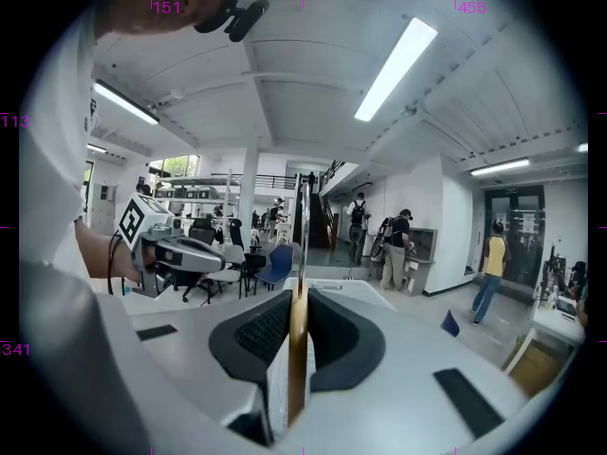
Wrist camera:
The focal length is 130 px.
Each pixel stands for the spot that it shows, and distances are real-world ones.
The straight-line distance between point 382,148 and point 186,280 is 296 cm.
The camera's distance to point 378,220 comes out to 401 cm.
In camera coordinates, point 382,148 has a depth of 209 cm.
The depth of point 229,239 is 215 cm.
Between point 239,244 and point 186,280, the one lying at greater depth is point 239,244.
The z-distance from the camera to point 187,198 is 205 cm.
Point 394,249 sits 230 cm from the camera.
